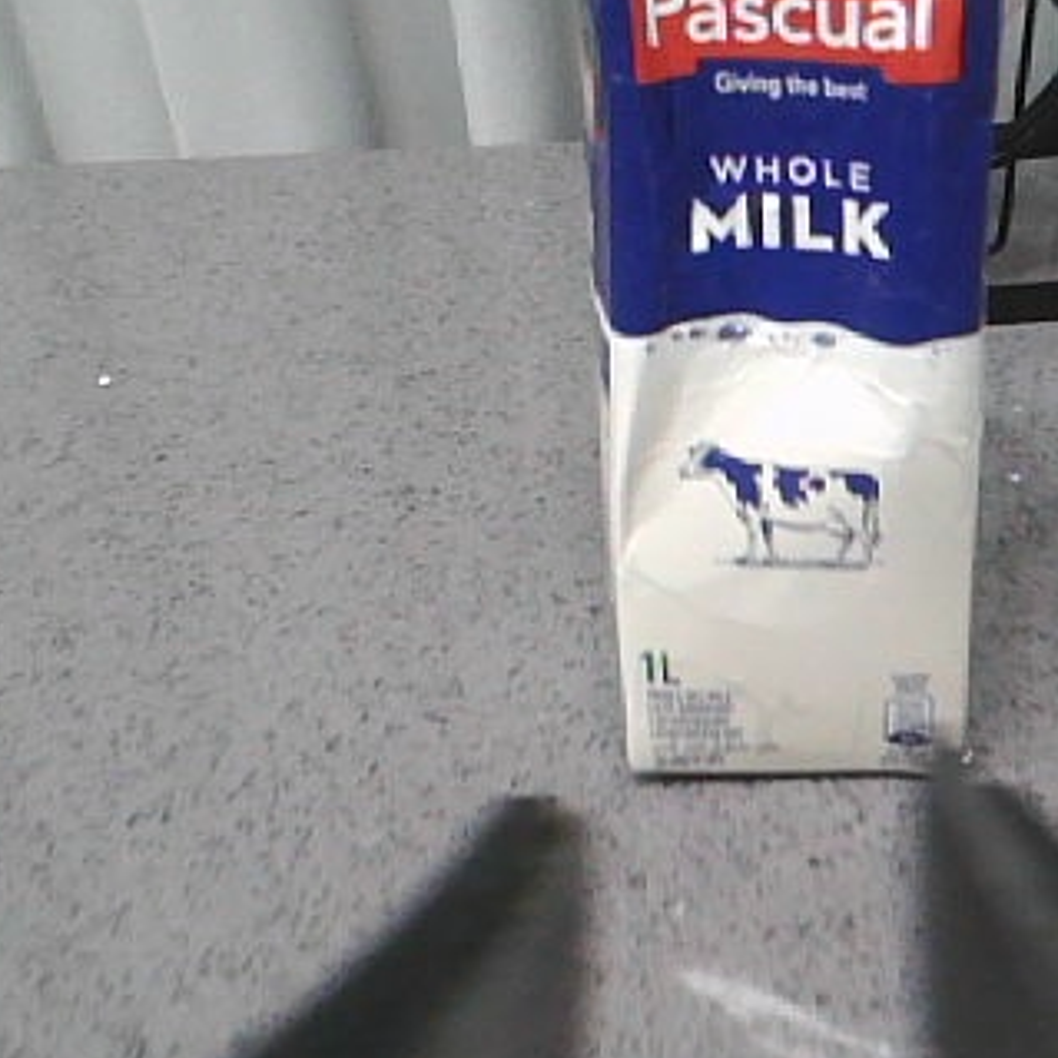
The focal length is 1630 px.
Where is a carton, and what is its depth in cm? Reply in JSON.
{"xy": [787, 1], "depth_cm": 26.3}
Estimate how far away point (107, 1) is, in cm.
63.2
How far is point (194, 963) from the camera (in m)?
0.329
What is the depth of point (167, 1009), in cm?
32.0
